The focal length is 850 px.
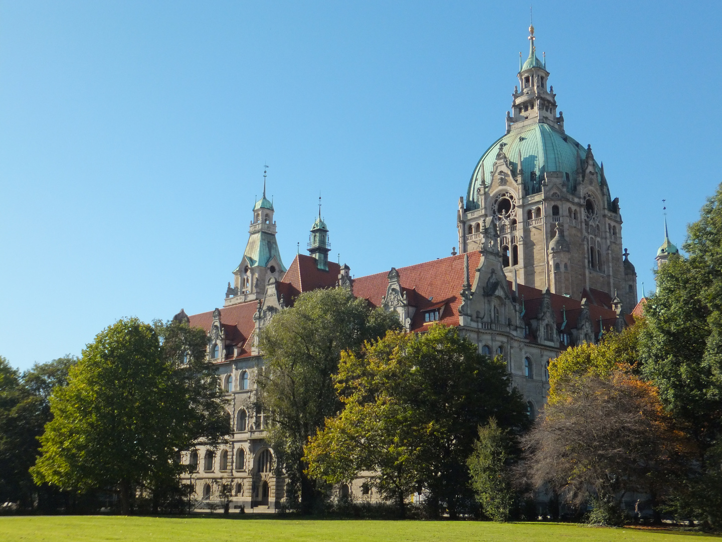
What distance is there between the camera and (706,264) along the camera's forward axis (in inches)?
1709

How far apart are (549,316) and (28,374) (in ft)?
147

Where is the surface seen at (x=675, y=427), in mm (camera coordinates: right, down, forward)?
(17259, 8595, 46469)

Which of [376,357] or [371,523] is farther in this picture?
[376,357]

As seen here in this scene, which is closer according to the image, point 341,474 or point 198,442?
point 341,474

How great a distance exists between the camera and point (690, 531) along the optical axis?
4088 centimetres

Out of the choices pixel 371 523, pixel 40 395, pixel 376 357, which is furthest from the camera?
pixel 40 395

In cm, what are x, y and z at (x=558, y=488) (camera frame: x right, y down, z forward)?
(1127, 1235, 4825)

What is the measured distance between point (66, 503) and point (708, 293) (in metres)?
46.3

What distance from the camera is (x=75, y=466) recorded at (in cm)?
5406

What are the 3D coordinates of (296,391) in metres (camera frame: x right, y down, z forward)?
(-4.47, 8.36, 58.75)

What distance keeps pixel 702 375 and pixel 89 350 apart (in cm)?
3978

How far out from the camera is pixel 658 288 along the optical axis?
4731 centimetres

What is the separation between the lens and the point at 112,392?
56469 millimetres

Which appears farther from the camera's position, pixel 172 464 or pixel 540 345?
pixel 540 345

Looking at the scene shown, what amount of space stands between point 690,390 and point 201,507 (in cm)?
4567

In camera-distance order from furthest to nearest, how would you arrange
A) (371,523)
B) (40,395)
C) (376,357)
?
(40,395)
(376,357)
(371,523)

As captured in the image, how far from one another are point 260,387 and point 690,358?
99.6 ft

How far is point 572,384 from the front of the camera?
51312mm

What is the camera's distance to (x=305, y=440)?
58.4m

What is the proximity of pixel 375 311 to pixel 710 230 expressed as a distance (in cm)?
2560

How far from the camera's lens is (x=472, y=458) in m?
49.0

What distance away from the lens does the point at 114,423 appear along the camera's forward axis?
5559 centimetres
